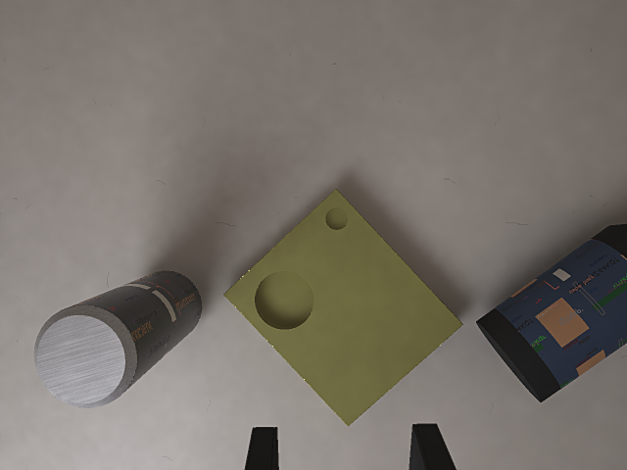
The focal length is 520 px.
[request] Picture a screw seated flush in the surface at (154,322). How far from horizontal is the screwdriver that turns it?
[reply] roughly 0 deg
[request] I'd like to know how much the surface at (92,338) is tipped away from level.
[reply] roughly 0 deg
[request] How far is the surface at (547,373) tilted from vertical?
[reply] roughly 78 deg
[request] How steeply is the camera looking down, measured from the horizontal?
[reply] roughly 85 deg
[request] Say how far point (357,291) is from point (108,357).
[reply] roughly 0.174 meters
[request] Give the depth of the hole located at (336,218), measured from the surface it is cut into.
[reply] roughly 0.003 meters
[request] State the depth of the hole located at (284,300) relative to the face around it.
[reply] roughly 0.009 meters
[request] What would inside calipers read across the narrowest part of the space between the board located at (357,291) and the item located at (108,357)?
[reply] roughly 0.020 meters
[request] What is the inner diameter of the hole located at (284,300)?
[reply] roughly 0.042 meters
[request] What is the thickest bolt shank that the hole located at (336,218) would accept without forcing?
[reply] roughly 0.016 meters
